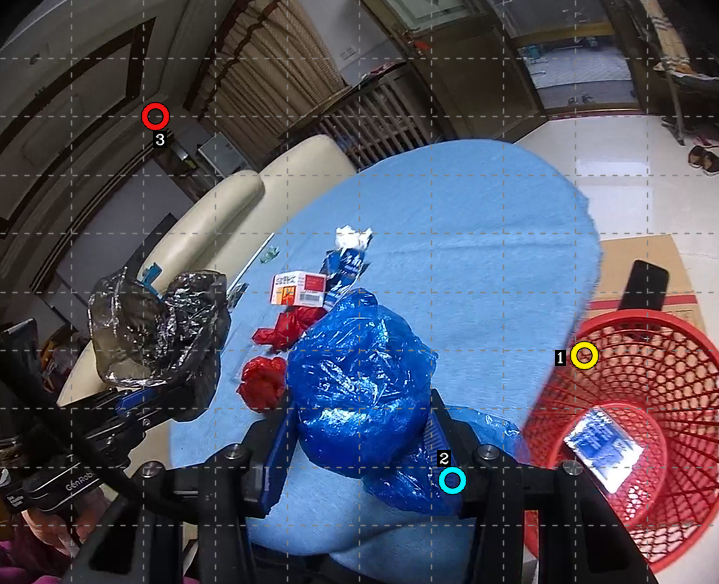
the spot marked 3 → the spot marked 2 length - 528 centimetres
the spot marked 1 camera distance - 22 centimetres
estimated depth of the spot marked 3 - 321 centimetres
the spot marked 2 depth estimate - 6 centimetres
